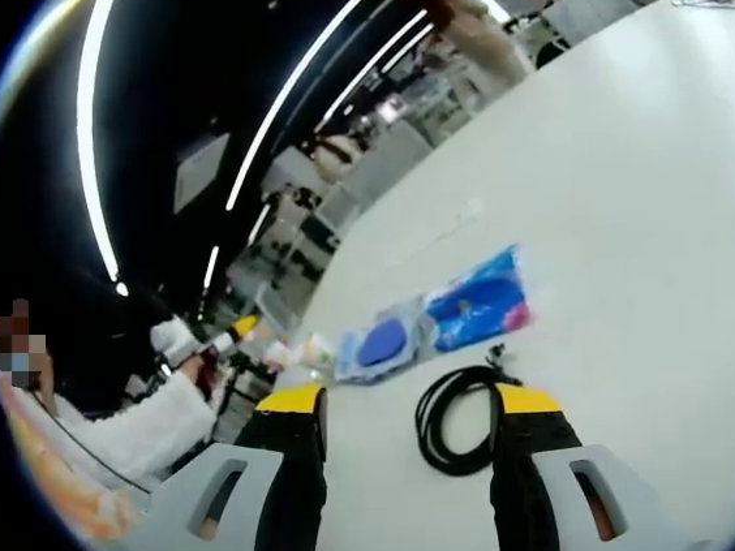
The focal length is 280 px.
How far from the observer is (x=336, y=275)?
3.135ft

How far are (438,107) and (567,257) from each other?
339.6 centimetres

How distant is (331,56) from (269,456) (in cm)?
575.4

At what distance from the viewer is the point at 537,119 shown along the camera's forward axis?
1.413 ft

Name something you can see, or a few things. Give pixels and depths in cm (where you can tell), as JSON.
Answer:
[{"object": "black cable", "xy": [455, 418]}, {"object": "blue packet", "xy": [446, 314], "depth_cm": 31.6}]

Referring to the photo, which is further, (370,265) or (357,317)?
(370,265)

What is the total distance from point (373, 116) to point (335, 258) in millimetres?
2864

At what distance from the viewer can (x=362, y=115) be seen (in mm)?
3245

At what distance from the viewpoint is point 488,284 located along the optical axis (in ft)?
0.905

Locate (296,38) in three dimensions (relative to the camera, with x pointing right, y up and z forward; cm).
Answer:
(-114.4, 328.2, 271.3)

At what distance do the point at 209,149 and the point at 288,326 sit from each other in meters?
2.617

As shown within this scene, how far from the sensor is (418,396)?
0.968 feet

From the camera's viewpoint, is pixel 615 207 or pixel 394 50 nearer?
pixel 615 207

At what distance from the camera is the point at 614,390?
0.122 m

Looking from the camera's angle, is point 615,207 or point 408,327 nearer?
point 615,207

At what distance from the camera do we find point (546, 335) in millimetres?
204

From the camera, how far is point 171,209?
9.452 ft

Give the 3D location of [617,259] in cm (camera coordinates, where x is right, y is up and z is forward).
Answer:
(22.0, 1.2, 17.0)
